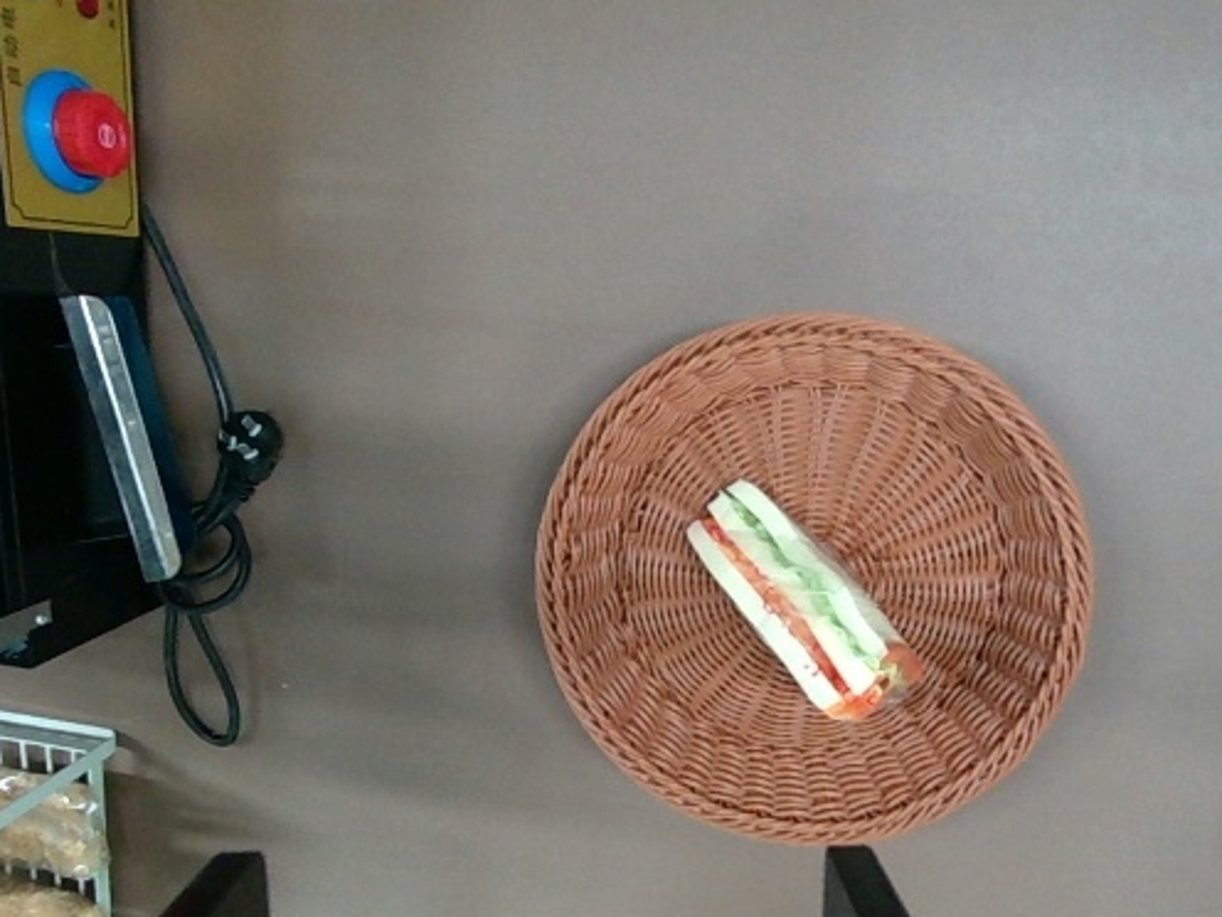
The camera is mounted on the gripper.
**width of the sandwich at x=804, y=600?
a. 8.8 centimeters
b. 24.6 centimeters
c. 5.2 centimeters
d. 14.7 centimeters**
c

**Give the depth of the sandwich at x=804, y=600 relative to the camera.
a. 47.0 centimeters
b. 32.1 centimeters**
a

